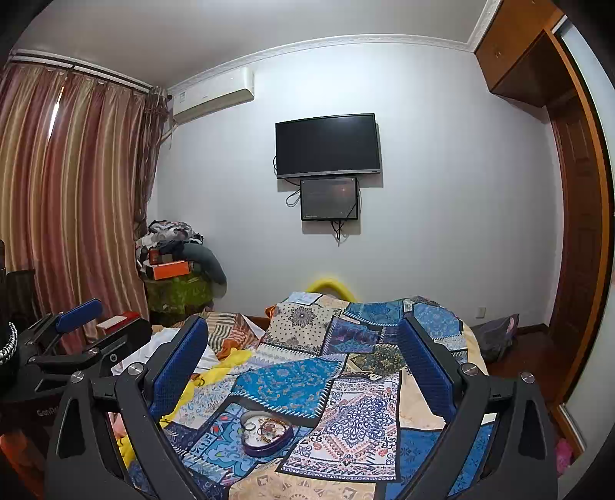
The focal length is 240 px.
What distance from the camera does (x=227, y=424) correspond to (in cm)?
37.3

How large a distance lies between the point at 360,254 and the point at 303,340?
38.58 inches

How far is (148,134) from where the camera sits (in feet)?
5.872

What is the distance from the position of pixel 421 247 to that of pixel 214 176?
1.735m

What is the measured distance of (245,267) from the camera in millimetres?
1900

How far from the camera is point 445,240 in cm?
144.1

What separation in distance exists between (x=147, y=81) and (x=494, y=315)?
3.889 meters

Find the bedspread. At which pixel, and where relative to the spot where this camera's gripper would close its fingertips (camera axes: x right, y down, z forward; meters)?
(338, 403), offset (0.084, 0.288, 0.310)

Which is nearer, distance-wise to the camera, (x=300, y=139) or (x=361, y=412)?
(x=361, y=412)

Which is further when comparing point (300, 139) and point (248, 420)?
point (300, 139)

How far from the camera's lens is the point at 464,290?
56.71 inches

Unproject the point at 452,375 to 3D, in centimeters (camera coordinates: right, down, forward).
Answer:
(5.3, 4.2, 6.2)

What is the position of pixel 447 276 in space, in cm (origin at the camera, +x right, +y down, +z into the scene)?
(106.5, 15.7, 146.9)

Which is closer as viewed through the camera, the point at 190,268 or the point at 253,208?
the point at 190,268

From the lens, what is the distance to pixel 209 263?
1785mm

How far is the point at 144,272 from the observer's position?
5.205ft

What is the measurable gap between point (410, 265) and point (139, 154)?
8.380 feet

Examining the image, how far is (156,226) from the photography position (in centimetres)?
174.6
